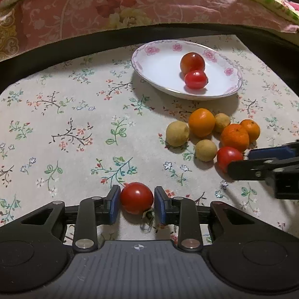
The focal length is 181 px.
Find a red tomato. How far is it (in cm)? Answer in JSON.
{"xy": [136, 198], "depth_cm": 14.3}
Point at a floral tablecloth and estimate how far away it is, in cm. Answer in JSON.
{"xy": [55, 130], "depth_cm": 21.7}
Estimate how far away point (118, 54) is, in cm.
32.5
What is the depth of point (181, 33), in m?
0.332
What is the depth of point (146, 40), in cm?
33.1
